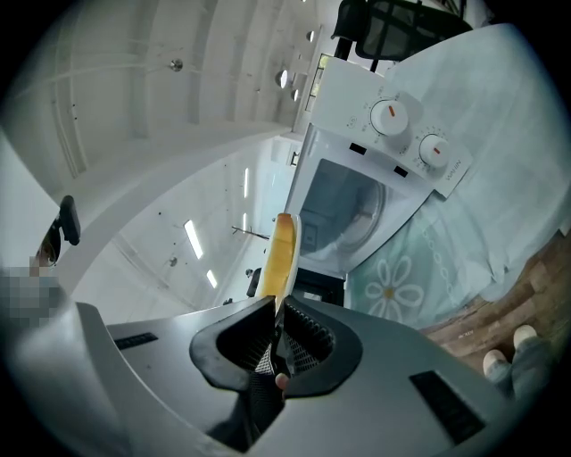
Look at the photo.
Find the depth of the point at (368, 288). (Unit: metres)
approximately 0.280 metres
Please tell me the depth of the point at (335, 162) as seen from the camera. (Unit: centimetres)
approximately 17.8 centimetres
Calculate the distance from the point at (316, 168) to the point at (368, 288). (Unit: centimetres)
approximately 29.9 centimetres
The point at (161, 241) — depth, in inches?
approximately 94.9 inches
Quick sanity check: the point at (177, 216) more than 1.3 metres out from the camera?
yes
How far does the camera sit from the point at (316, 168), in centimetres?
approximately 19.0 centimetres
